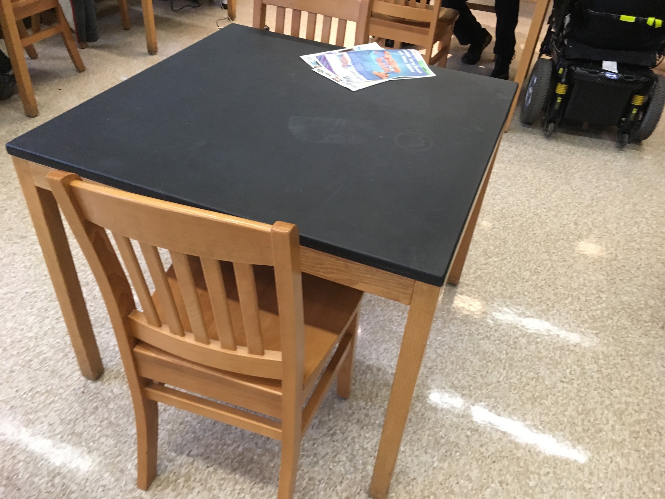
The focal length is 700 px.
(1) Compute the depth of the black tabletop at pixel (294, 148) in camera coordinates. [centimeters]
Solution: Approx. 153.0 cm
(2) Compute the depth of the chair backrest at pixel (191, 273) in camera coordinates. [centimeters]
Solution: Approx. 123.3 cm
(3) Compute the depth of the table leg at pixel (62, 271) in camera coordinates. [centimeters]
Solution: Approx. 166.1 cm
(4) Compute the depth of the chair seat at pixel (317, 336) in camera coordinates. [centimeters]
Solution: Approx. 149.3 cm
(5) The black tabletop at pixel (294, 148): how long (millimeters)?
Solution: Approx. 1031 mm
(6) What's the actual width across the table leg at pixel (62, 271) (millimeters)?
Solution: Approx. 60 mm
